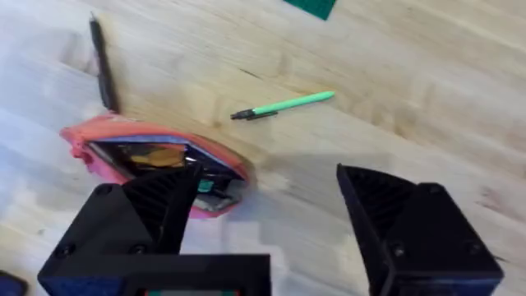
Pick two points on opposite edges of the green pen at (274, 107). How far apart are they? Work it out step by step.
Actual span: about 14.6 cm
Opposite edges: (230, 118), (334, 94)
Span in the image = sqrt((334 - 230)^2 + (118 - 94)^2) = 107 px
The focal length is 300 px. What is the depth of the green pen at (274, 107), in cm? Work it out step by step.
Distance = focal length * actual span / span in the image = 300 * 14.6 / 107 = 40.9 cm
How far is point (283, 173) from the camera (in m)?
0.414
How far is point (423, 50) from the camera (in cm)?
42.8
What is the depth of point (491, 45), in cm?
42.9
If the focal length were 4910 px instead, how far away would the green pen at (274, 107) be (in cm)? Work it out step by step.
Distance = focal length * actual span / span in the image = 4910 * 14.6 / 107 = 670.0 cm
